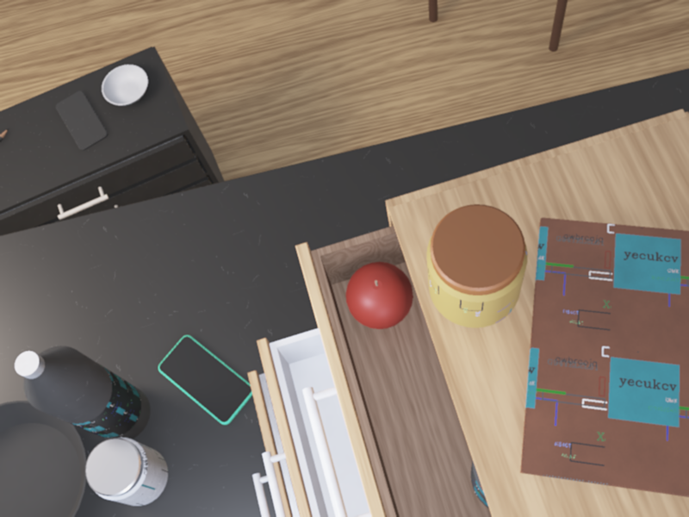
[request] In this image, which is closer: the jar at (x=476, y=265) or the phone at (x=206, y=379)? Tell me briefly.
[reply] It's the jar.
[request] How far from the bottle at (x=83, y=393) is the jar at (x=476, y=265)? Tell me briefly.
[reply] Approximately 0.60 metres.
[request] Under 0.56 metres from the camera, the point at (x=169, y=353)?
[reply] No.
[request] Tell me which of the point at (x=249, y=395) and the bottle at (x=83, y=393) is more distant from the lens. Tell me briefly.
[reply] I'd go with the point at (x=249, y=395).
